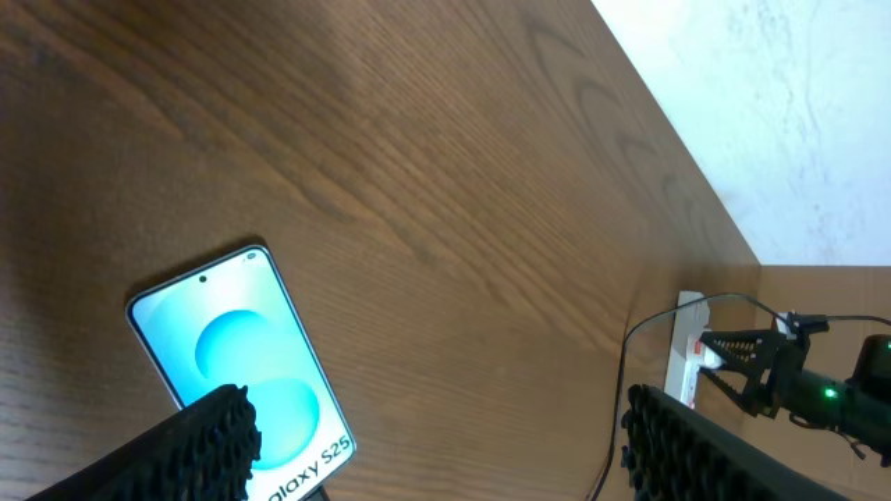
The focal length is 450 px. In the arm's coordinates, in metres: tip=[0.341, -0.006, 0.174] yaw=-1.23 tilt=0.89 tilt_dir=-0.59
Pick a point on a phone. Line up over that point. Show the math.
Phone: at (215, 320)
Going straight down, the gripper lands at: (196, 325)
Offset right in the picture ≈ 0.008 m
Offset up in the picture ≈ 0.002 m
Picture right, in the arm's axes = (cos(yaw), sin(yaw)) = (cos(-1.23), sin(-1.23)) = (0.334, -0.942)
Picture up, in the arm's axes = (-sin(yaw), cos(yaw)) = (0.942, 0.334)
Move = offset right * picture right + offset up * picture up = 0.008 * (0.334, -0.942) + 0.002 * (0.942, 0.334) = (0.005, -0.007) m
Goal = tip + move = (0.341, -0.006) + (0.005, -0.007) = (0.346, -0.013) m
Distance to move = sqrt(0.005^2 + (-0.007)^2) = 0.009 m
Already lined up (within 0.02 m)? 0.009 < 0.02, so yes
